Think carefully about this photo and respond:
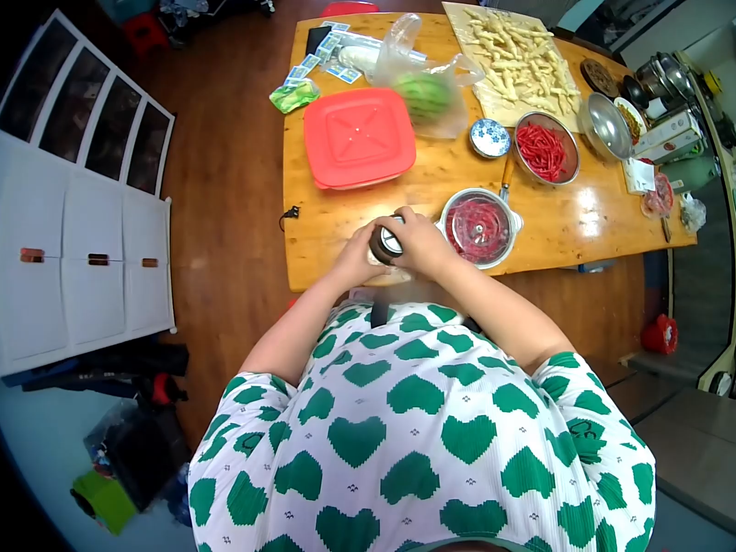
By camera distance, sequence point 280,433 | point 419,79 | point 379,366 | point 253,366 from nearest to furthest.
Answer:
1. point 280,433
2. point 379,366
3. point 253,366
4. point 419,79

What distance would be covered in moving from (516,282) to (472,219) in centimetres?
112.1

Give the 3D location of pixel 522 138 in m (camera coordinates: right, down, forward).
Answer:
(0.418, -0.382, 0.637)

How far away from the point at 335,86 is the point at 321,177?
1.164 feet

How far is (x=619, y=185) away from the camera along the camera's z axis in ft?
2.16

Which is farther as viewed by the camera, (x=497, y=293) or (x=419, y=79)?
(x=419, y=79)

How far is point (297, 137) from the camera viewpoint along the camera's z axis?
0.67 meters

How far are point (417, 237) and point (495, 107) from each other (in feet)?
1.67

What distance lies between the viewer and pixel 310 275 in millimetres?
676

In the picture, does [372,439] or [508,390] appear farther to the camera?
[508,390]

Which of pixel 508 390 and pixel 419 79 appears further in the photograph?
pixel 419 79

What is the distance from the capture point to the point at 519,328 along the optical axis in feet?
1.16

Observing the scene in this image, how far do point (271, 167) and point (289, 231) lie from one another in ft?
2.85

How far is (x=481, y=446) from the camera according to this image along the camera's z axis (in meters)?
0.18

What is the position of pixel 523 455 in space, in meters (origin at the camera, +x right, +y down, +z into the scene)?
(0.115, 0.145, 0.166)

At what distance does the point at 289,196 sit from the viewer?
67.6 centimetres

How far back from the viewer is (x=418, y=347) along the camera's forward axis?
31.4 centimetres

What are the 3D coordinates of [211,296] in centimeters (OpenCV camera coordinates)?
(-90.6, 12.4, 145.8)

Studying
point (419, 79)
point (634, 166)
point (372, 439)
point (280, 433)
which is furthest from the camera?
point (634, 166)

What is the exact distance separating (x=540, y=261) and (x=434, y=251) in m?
0.41

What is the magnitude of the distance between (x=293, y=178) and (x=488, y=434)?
0.67 meters

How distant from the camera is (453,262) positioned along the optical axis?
17.41 inches

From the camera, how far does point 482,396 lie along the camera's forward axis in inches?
8.90
